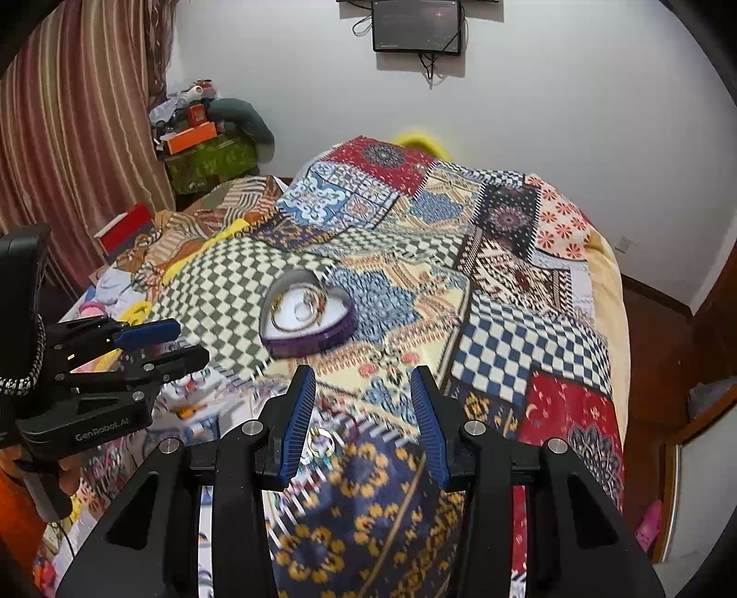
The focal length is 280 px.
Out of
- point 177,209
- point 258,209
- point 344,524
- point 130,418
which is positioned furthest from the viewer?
point 177,209

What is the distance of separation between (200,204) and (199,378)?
106.1 centimetres

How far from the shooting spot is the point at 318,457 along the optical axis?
183mm

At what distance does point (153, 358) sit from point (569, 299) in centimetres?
55.5

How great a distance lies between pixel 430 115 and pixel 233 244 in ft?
3.875

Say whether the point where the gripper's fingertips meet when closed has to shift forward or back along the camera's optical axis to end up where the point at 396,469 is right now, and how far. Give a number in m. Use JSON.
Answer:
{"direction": "forward", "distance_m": 0.044}

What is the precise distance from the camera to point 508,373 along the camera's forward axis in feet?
0.808

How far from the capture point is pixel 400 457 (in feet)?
0.589

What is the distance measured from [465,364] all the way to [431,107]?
1287 millimetres

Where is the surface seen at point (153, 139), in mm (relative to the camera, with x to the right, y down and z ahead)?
(-1266, -1017, 1188)

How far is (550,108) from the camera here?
0.802 meters

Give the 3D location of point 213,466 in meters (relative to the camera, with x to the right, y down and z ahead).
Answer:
(-0.041, 0.045, 0.062)

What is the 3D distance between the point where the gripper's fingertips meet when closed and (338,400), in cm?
9.6

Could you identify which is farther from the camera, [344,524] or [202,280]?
[202,280]

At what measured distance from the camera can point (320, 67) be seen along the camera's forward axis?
3.503 feet

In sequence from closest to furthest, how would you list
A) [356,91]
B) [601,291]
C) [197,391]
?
1. [197,391]
2. [601,291]
3. [356,91]

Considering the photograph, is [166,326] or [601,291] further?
[601,291]

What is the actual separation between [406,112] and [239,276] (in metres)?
1.231

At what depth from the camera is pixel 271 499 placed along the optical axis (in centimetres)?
15.1

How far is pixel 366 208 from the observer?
21.75 inches

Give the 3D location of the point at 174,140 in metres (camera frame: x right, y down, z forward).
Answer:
(-0.963, -0.853, 1.070)

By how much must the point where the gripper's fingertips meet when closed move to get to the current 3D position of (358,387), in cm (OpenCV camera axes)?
(-0.2, 3.0, 9.4)

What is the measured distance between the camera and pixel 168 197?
1440mm

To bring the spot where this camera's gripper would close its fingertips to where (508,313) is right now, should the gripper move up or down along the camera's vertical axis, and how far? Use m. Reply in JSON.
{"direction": "up", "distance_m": 0.026}

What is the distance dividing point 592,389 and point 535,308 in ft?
0.444

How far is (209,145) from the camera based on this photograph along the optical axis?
3.974 ft

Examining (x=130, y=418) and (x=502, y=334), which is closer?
(x=130, y=418)
